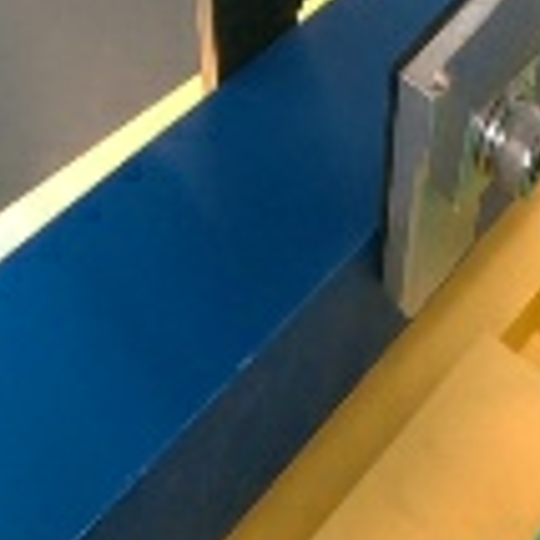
Is pixel (537,350) more in the foreground than pixel (148,401)?

No.

what is the distance from camera to pixel (113,93) minus the distance to pixel (103,325)
Answer in millimetres. A rough figure will do. Write numbers in words.

One hundred seventy-nine millimetres.

Of pixel (32,37) and pixel (194,295), which has the smaller depth?

Pixel (194,295).

